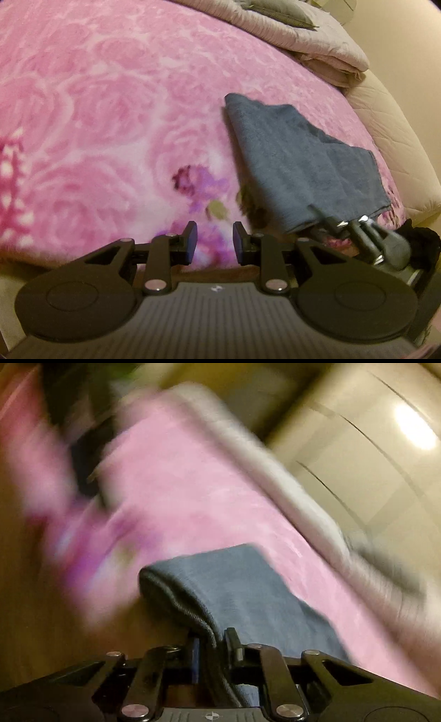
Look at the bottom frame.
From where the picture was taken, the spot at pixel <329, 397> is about 2.08m away.
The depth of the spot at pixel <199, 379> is 2.10m.
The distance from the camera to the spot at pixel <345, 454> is 2.08m.
